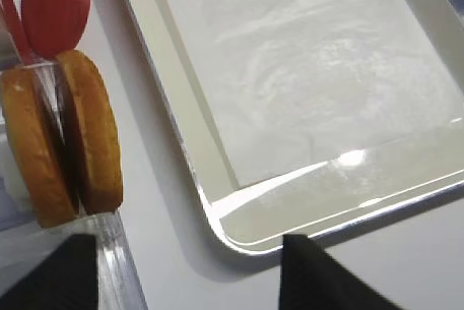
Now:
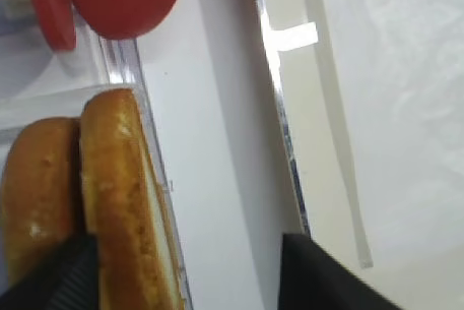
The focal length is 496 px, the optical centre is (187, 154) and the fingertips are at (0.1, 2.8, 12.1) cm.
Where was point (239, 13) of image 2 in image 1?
[131, 43]
